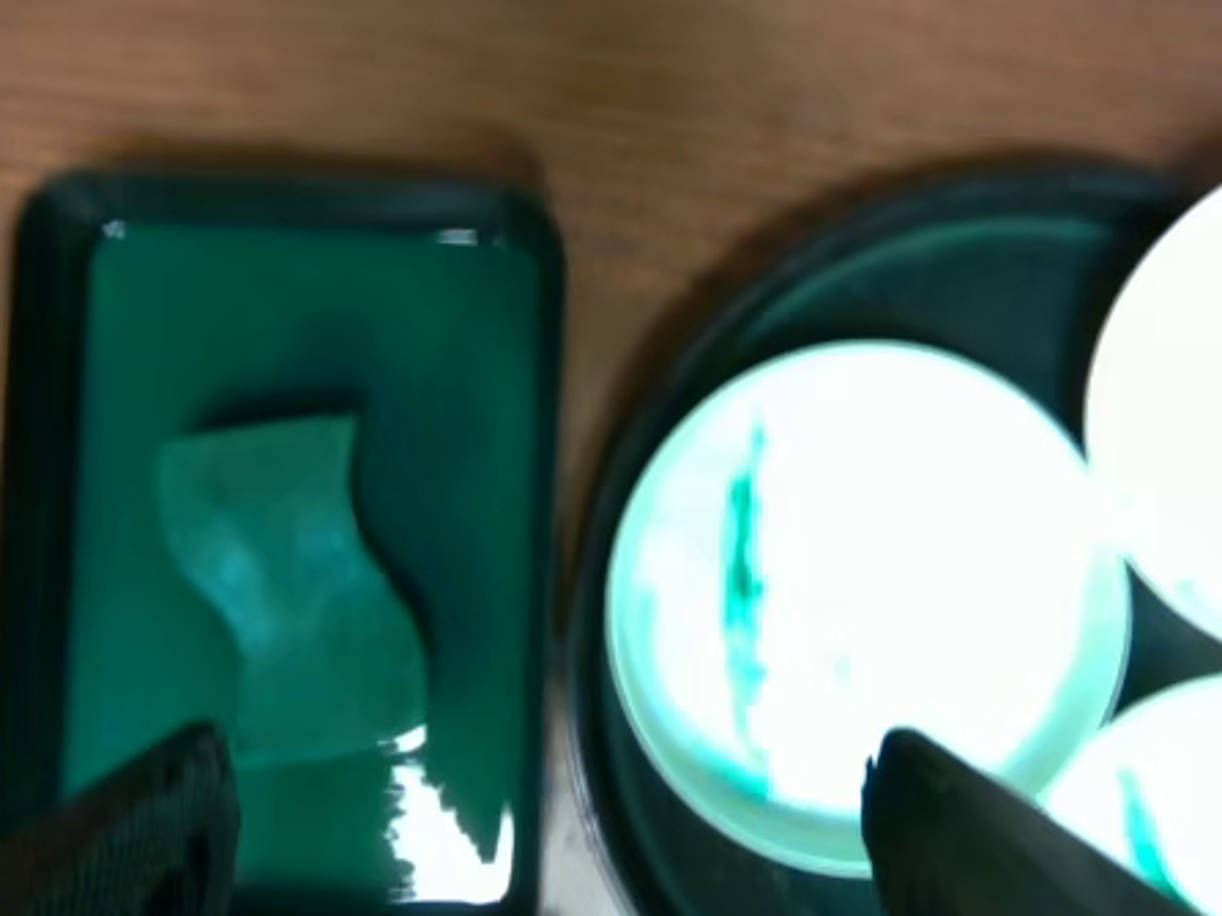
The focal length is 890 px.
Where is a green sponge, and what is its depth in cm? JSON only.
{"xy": [261, 526], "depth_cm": 30.8}
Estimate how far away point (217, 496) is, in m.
0.307
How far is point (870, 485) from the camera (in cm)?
33.5
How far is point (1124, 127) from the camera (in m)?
0.346
